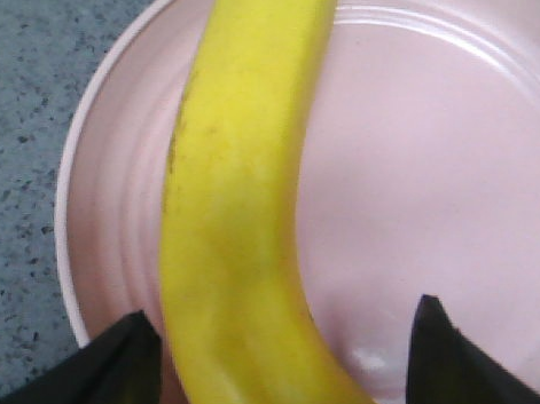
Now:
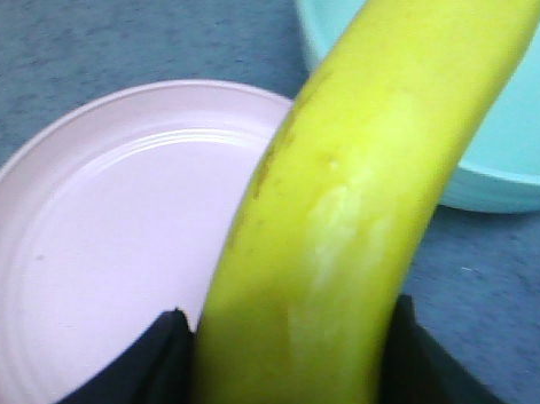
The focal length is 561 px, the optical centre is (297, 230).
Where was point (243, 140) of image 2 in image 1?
[489, 63]
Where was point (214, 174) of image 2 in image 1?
[440, 104]
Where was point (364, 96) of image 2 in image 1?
moved
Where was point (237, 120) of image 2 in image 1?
[490, 33]
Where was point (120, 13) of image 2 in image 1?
out of view
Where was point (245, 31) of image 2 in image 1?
out of view
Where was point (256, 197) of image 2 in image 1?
moved
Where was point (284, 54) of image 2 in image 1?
out of view
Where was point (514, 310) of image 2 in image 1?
out of view
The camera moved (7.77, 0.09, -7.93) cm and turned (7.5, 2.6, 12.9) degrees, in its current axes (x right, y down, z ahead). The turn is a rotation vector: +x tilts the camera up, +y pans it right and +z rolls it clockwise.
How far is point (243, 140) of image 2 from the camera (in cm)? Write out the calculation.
In image 1: (489, 63)
Lens distortion: small
Corrected for the turn = (489, 63) rotated by (-7.5, -2.6, -12.9) degrees = (423, 108)
Disparity in x = 423 − 243 = 180 px
Pixels from centre = 423 − 297 = 126 px
Depth = (focal length × move right − pixels from centre × move ahead) ÷ disparity = (561 × 7.77 − 126 × (-7.93)) ÷ 180 = (4358.97 − (-999.18)) ÷ 180 = 5358.15 ÷ 180 = 29.8 cm
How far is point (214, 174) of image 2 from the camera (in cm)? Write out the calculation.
In image 1: (440, 104)
Lens distortion: small
Corrected for the turn = (440, 104) rotated by (-7.5, -2.6, -12.9) degrees = (388, 155)
Disparity in x = 388 − 214 = 174 px
Pixels from centre = 388 − 297 = 91 px
Depth = (focal length × move right − pixels from centre × move ahead) ÷ disparity = (561 × 7.77 − 91 × (-7.93)) ÷ 174 = (4358.97 − (-721.63)) ÷ 174 = 5080.6 ÷ 174 = 29.2 cm
